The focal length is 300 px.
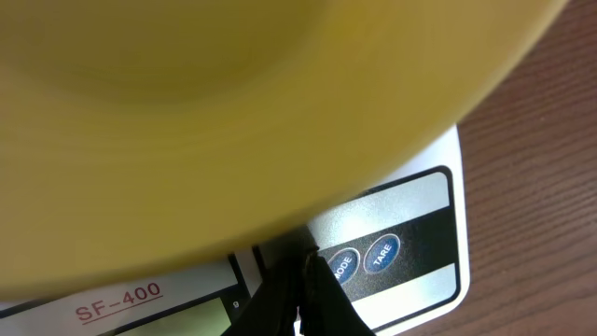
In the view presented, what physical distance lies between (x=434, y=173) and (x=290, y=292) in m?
0.06

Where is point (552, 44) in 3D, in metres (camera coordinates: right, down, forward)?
(0.104, -0.051, 0.124)

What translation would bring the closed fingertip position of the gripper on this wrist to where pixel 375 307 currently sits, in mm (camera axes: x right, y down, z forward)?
(27, 15, 11)

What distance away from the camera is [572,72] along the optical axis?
12.8cm

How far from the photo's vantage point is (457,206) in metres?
0.10

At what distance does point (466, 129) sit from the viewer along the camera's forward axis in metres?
0.12

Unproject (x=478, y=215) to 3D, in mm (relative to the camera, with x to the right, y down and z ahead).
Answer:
(76, 20, 129)

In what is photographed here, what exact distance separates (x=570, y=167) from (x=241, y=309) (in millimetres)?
153

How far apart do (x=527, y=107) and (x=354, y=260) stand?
99 millimetres

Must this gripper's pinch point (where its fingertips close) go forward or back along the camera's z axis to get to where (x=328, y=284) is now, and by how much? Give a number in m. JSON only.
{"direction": "back", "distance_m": 0.021}

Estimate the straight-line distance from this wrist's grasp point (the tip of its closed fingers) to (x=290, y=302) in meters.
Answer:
0.01

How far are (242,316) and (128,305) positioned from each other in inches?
1.84

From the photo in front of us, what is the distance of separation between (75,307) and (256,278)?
5.0 centimetres

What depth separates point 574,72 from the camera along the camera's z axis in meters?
0.13

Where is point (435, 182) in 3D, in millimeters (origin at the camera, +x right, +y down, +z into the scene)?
(44, 5, 98)

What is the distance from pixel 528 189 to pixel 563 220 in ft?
0.09

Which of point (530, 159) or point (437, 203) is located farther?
point (530, 159)

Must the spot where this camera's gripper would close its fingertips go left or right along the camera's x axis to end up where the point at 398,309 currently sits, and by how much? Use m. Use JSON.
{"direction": "right", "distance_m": 0.036}

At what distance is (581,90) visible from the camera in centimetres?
13.1

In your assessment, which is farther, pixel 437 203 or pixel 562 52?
pixel 562 52

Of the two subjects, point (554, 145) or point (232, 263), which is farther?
point (554, 145)

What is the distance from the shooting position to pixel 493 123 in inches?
4.88

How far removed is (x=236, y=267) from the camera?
0.09 meters

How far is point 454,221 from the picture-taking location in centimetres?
10.4

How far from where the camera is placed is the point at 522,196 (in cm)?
13.2
